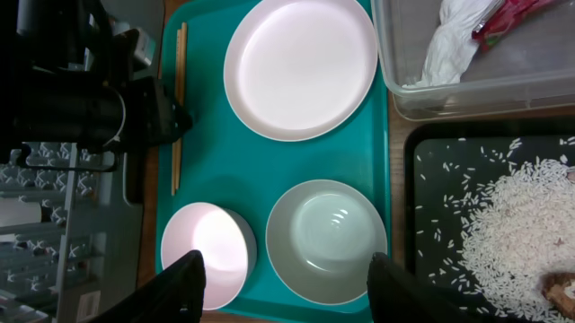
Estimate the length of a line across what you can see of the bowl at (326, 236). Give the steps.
Physical span ≈ 12.2 cm
Opposite edges: (297, 293), (351, 187)
Span in the image = √((351 − 297)² + (293 − 187)²) = 119 px
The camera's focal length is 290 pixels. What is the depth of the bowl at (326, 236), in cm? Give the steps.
Depth = focal length × physical span / span in the image = 290 × 12.2 / 119 = 29.7 cm
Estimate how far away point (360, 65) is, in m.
0.324
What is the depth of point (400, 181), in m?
0.302
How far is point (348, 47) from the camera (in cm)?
33.1
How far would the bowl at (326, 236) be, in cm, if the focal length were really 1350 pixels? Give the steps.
Depth = focal length × physical span / span in the image = 1350 × 12.2 / 119 = 138.4 cm
